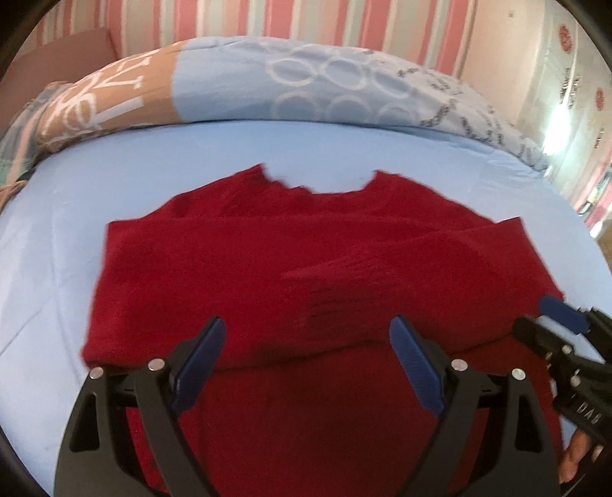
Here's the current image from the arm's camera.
Report the depth value at the surface at [491, 317]. Give it in mm. Answer in JSON.
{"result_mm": 144}
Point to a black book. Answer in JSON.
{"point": null}
